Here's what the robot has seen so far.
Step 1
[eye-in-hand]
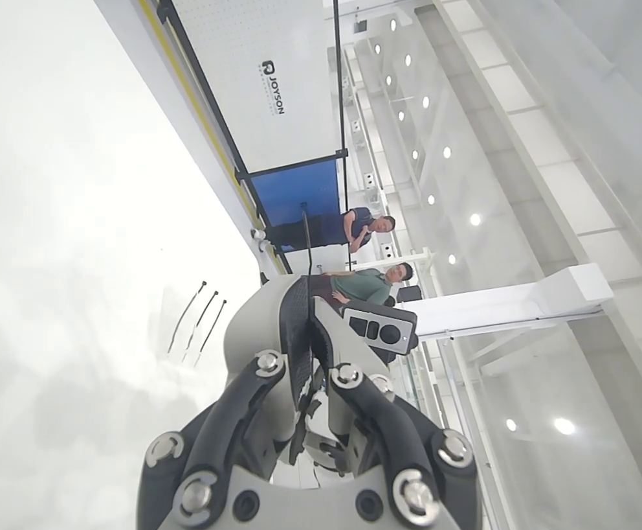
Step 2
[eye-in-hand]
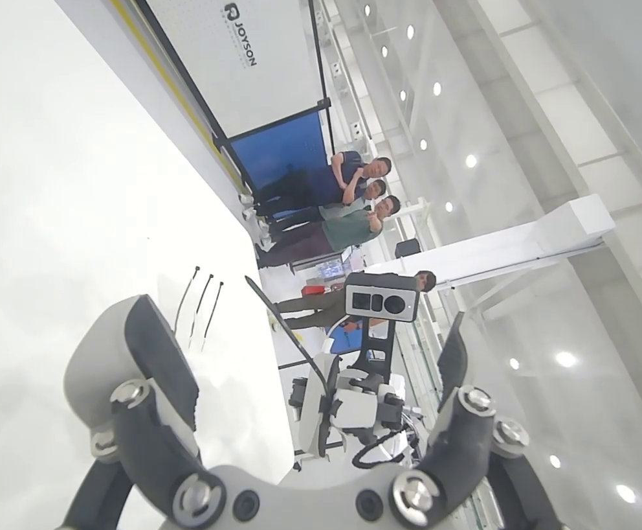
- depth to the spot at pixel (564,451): 123.9 inches.
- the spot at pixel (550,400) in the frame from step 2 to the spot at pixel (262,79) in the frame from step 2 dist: 165.0 inches.
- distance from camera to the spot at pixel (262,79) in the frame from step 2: 83.1 inches.
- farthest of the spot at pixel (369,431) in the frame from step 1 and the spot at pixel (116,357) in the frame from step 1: The spot at pixel (116,357) in the frame from step 1.
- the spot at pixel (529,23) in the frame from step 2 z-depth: 117.2 inches.
